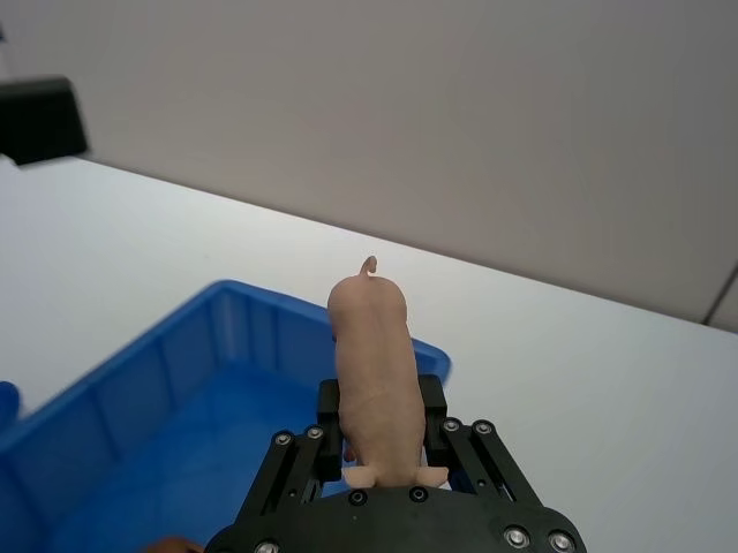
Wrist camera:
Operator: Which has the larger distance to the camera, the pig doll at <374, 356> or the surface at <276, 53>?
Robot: The surface at <276, 53>.
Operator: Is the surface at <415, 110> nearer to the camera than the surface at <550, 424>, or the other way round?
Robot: The surface at <550, 424>.
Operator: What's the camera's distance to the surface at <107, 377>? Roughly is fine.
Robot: Roughly 0.25 metres.
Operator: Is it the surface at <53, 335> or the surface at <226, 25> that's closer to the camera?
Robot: The surface at <53, 335>.
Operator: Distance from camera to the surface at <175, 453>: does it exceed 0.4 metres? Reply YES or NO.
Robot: NO.
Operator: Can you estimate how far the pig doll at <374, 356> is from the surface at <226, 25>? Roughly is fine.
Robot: Roughly 0.50 metres.
